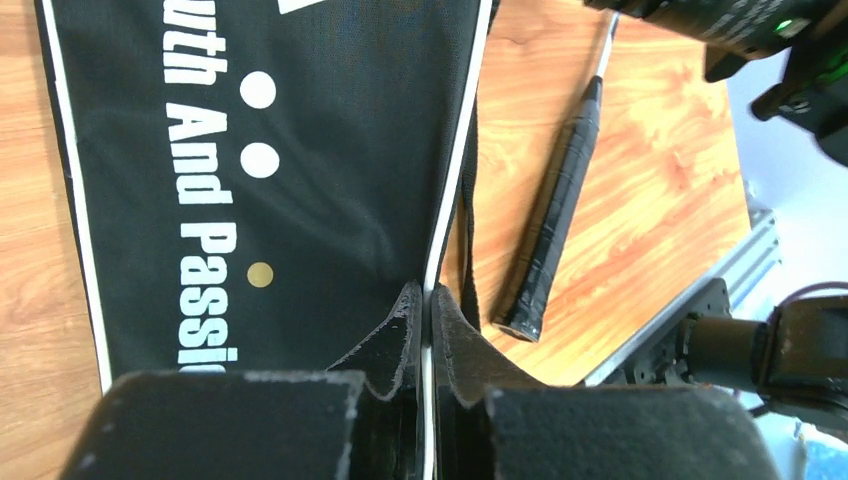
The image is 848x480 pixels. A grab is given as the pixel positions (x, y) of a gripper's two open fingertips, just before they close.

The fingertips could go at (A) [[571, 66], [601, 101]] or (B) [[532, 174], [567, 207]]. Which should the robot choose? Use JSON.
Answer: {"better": "B", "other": "off_balance"}

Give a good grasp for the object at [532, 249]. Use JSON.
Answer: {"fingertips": [[512, 188], [573, 223]]}

